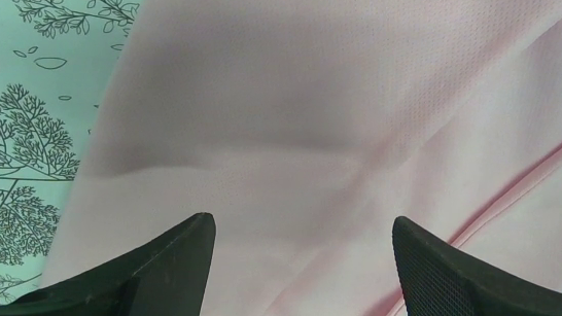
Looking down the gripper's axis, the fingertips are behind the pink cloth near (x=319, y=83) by 0.046 m.
